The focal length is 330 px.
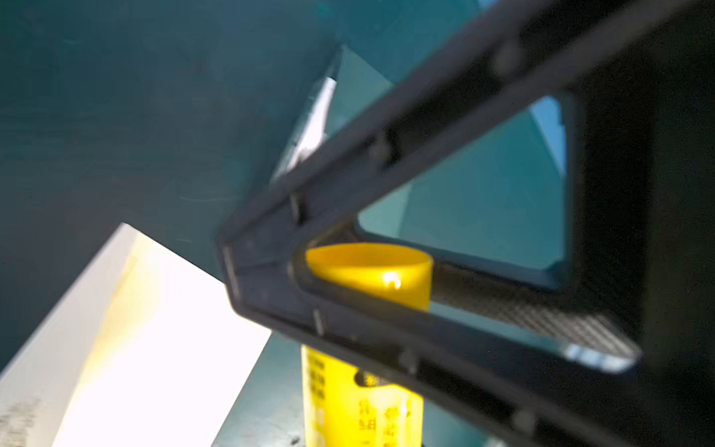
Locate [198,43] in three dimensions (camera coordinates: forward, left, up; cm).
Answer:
(25.5, 11.5, 12.0)

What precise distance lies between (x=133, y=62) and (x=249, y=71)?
75mm

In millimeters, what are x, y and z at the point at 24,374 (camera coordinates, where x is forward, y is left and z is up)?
(169, 174, -74)

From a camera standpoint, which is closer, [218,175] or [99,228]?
[99,228]

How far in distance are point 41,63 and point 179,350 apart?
180 millimetres

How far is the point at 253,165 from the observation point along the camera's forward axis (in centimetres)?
25.1

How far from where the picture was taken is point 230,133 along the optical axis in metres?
0.249

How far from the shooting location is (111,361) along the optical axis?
0.186 m

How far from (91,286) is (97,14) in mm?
165

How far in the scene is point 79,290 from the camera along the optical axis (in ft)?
0.618

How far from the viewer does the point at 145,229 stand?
0.691ft

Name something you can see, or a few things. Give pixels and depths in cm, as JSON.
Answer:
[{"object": "glue stick", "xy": [362, 413], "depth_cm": 6.1}]

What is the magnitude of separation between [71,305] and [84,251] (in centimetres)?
2.9

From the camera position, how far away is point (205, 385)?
20.3 centimetres

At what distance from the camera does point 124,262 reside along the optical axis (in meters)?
0.201

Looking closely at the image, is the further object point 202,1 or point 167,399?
point 202,1

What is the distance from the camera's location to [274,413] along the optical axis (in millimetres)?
216

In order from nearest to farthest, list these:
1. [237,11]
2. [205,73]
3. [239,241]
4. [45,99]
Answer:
[239,241] < [45,99] < [205,73] < [237,11]
